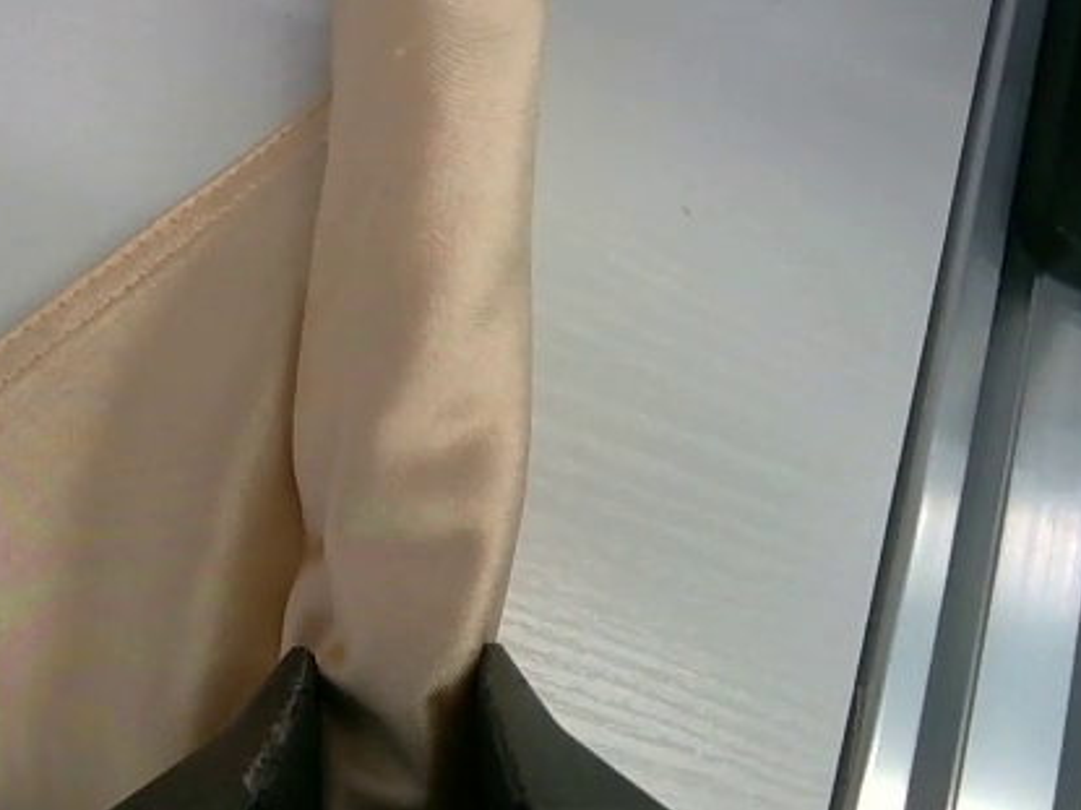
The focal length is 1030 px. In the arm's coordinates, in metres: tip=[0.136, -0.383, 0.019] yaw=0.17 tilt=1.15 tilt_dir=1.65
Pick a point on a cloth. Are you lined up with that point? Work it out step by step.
Cloth: at (243, 449)
Where the gripper would land if lowered vertically: (388, 670)
Gap right in the image ≈ -0.021 m
Gap up in the image ≈ 0.038 m
Image right, in the arm's axes = (cos(yaw), sin(yaw)) = (cos(0.17), sin(0.17)) = (0.986, 0.169)
Image up, in the arm's axes = (-sin(yaw), cos(yaw)) = (-0.169, 0.986)
Move = gap right · image right + gap up · image up = -0.021 · (0.986, 0.169) + 0.038 · (-0.169, 0.986) = (-0.027, 0.034) m
New position = tip + move = (0.136, -0.383) + (-0.027, 0.034) = (0.109, -0.349) m
Length of the move = √((-0.027)² + 0.034²) = 0.043 m
Lined up (within 0.02 m)? 0.043 ≥ 0.02, so no
